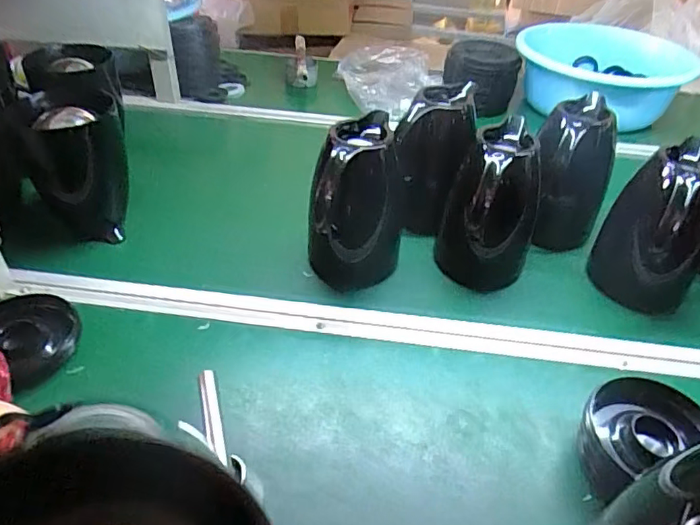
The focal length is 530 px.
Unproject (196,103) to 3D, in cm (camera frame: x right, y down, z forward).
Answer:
(-31.5, -32.6, 107.2)

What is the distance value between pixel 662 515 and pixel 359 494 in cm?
25.2

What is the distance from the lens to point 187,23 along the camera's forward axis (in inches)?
40.53

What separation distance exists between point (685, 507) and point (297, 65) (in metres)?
1.010

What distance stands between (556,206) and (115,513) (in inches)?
28.00

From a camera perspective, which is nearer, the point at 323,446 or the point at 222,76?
the point at 323,446

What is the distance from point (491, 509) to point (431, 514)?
0.185 feet

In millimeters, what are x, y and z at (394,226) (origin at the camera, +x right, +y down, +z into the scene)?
(65, -53, 775)

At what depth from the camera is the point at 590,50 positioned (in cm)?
129.3

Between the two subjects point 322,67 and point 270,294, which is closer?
point 270,294

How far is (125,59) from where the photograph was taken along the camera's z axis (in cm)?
104.5

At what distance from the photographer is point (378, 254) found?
0.762m

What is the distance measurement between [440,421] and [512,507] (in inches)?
4.07

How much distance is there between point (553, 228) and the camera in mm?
777

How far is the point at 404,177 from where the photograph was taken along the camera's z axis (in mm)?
771

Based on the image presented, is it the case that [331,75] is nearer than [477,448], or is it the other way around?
[477,448]

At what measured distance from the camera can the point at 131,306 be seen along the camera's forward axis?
0.670 metres

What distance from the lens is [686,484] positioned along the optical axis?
0.358 meters

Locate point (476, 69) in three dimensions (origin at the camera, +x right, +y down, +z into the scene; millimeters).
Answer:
(271, -413, 1111)

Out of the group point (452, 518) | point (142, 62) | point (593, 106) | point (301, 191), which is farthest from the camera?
point (142, 62)

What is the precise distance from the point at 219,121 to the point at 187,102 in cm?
8.5

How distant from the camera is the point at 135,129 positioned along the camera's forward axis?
1.013 m

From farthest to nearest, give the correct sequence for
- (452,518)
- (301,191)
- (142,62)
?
(142,62), (301,191), (452,518)
